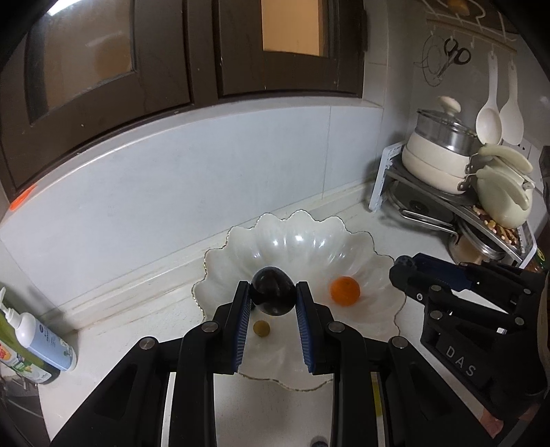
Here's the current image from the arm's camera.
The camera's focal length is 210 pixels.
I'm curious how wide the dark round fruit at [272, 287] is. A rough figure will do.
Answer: 3 cm
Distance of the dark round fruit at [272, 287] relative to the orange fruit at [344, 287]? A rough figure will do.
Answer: 21 cm
